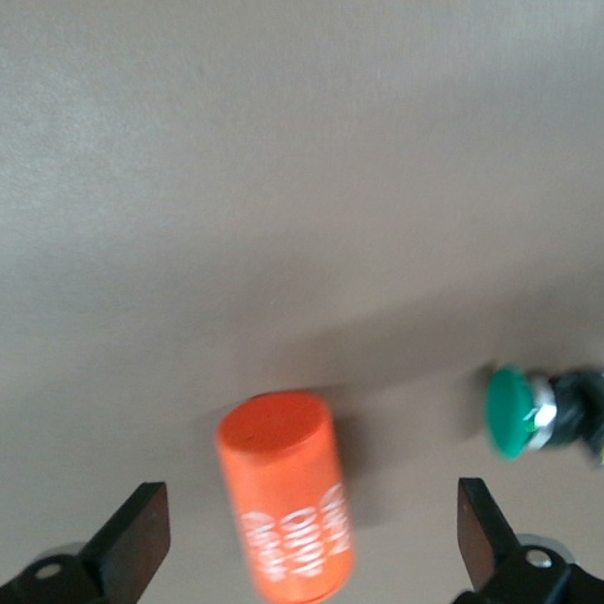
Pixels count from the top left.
To point right at the orange cyl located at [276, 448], I need to shift 0.016 m to the left and 0.007 m up.
The forward offset of the orange cyl from the gripper's fingertips along the gripper's pointing direction is 0.020 m.
